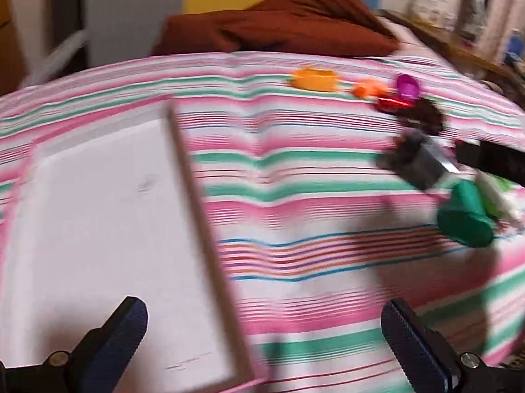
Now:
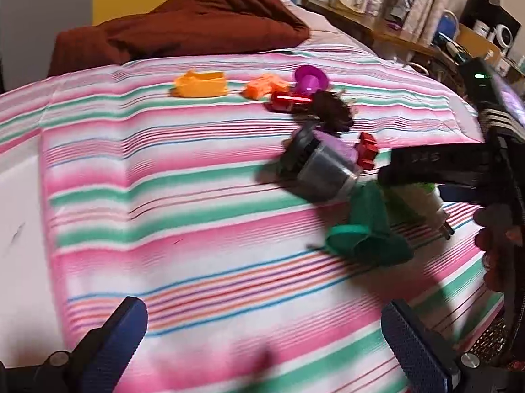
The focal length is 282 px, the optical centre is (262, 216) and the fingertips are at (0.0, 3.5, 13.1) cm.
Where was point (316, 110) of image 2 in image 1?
[414, 115]
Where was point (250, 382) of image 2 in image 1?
[374, 325]
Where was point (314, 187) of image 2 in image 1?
[423, 177]
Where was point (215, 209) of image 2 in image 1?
[341, 182]
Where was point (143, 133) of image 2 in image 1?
[269, 113]
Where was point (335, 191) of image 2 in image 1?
[439, 182]
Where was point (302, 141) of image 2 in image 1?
[414, 139]
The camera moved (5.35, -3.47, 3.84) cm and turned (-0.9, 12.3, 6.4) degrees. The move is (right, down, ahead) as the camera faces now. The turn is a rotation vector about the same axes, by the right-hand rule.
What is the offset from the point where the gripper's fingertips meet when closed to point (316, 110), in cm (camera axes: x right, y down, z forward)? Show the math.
In image 1: (414, 115)
Lens distortion: too large to triangulate
Depth ≈ 32.1 cm
Right of the camera ≈ 6.5 cm
Down from the camera ≈ -12.8 cm
Offset = (right, down, depth) - fingertips = (6.5, -12.8, 32.1) - (0.0, 3.5, 13.1) = (6.5, -16.3, 19.0) cm
Between the fingers? no
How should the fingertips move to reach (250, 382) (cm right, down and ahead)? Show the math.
In image 1: (374, 325)
Lens distortion: too large to triangulate
Depth ≈ 14.9 cm
Right of the camera ≈ -0.7 cm
Down from the camera ≈ 10.1 cm
Offset = (right, down, depth) - fingertips = (-0.7, 10.1, 14.9) - (0.0, 3.5, 13.1) = (-0.7, 6.6, 1.8) cm
Between the fingers? no
